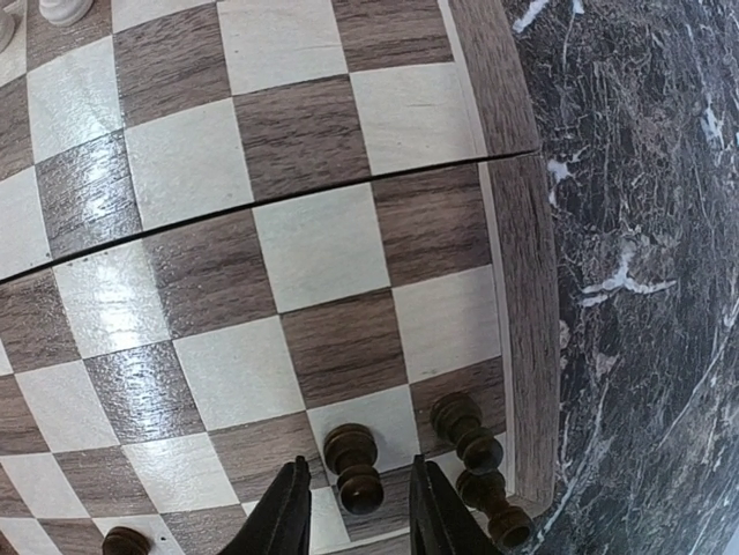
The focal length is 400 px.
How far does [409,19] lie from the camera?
0.094 meters

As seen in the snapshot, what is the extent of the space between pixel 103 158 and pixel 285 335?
0.069 meters

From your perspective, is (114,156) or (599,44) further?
(599,44)

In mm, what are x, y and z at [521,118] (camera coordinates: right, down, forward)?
(48, -47, 104)

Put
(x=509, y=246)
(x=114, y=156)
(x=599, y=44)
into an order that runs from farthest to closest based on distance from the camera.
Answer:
(x=599, y=44) → (x=509, y=246) → (x=114, y=156)

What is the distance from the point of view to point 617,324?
154 millimetres

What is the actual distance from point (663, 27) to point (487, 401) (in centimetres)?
20.7

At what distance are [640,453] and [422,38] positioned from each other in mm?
239

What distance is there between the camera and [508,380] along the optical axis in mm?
118

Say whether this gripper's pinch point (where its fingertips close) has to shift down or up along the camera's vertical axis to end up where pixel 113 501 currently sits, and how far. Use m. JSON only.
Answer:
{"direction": "down", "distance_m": 0.025}

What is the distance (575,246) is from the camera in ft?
0.469

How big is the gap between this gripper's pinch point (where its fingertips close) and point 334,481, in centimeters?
2.5

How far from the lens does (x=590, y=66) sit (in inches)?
5.17

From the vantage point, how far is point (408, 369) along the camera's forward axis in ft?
0.364

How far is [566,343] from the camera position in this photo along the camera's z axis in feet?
0.492

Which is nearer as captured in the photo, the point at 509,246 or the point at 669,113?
the point at 509,246

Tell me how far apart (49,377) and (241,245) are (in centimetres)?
7.6

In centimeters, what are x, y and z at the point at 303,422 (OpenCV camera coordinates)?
(-1.6, 4.2, 10.9)

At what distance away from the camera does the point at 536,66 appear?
128mm

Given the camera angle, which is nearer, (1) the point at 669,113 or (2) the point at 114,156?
(2) the point at 114,156

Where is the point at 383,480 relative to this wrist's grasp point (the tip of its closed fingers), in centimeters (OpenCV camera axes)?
(0.8, 1.4, 2.4)

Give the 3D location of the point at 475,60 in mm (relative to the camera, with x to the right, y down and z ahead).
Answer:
(33, -62, 99)

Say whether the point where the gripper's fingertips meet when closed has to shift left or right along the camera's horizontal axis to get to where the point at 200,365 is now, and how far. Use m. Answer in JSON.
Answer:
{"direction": "left", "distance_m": 0.044}

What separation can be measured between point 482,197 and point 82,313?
117mm

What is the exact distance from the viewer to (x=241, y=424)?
0.347 feet

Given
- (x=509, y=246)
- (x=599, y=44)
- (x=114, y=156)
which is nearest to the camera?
(x=114, y=156)

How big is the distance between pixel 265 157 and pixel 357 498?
88mm
